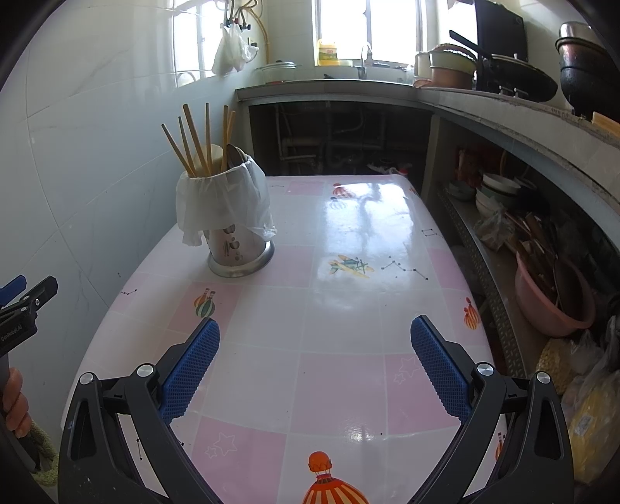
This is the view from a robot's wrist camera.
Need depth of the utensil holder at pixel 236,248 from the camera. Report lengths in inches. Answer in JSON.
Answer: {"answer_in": 13.4}
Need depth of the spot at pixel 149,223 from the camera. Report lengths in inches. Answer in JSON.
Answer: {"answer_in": 25.5}
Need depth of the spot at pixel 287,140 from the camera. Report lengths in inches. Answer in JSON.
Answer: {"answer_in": 63.3}
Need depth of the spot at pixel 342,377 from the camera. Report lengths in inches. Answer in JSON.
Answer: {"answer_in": 9.2}
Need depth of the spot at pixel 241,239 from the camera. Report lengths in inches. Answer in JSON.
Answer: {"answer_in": 13.3}
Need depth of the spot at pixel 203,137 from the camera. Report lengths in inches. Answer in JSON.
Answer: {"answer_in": 33.8}
